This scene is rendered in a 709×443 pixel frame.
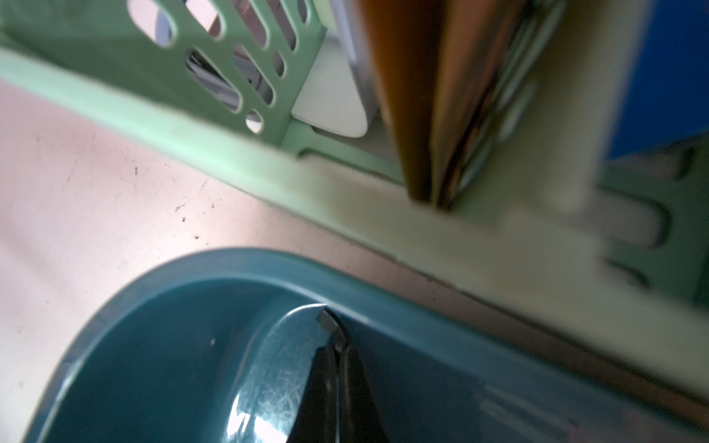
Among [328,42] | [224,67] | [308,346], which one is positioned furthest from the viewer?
[328,42]

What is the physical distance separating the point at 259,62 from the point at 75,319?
167mm

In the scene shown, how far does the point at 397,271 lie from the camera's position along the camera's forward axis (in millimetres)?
104

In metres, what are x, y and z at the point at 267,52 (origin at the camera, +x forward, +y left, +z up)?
(0.096, 0.029, 0.061)

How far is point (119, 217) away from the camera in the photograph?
0.143 m

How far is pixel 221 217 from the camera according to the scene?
12.8 centimetres

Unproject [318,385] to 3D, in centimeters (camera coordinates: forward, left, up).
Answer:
(7.1, 0.7, -4.4)

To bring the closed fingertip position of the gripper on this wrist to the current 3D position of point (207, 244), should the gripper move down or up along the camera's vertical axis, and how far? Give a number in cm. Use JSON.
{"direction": "up", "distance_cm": 4.0}

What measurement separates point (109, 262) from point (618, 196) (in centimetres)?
23.8

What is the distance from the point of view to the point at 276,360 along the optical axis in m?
0.105

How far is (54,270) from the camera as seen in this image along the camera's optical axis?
149 mm

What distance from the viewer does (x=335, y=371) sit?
8.0 centimetres

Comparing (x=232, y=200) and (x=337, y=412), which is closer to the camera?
(x=337, y=412)

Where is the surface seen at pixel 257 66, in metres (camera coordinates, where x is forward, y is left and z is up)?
(0.094, 0.032, 0.055)

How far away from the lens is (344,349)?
0.303 feet

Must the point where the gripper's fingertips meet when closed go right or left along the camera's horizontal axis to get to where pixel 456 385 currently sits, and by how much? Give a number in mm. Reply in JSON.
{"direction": "right", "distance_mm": 42}

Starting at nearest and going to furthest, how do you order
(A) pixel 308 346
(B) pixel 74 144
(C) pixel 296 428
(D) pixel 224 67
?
1. (C) pixel 296 428
2. (D) pixel 224 67
3. (A) pixel 308 346
4. (B) pixel 74 144

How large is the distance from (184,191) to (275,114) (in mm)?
67

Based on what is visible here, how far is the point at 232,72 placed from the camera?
85 mm

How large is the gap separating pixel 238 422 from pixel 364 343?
6.3 cm

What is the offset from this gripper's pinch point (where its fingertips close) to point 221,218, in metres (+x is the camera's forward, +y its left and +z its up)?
(0.033, 0.063, 0.052)

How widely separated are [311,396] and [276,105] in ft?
0.347

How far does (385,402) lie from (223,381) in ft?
0.217

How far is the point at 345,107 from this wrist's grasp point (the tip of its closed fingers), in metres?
0.103

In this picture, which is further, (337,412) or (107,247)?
(107,247)

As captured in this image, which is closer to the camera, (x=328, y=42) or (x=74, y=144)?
(x=328, y=42)

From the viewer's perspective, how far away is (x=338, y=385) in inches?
2.96
